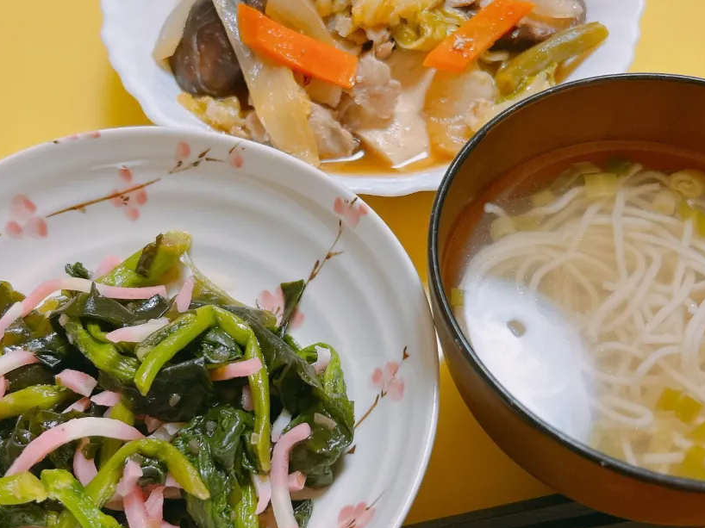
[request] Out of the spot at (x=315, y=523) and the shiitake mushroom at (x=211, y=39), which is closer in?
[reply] spot at (x=315, y=523)
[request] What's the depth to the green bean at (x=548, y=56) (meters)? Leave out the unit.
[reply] 0.356
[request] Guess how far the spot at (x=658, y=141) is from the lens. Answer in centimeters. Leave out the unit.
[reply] 28.7
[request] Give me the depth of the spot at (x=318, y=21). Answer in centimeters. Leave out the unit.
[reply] 35.9
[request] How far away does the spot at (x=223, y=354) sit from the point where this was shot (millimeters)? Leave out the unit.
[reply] 269
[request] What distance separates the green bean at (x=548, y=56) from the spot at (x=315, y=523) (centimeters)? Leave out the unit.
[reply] 18.2
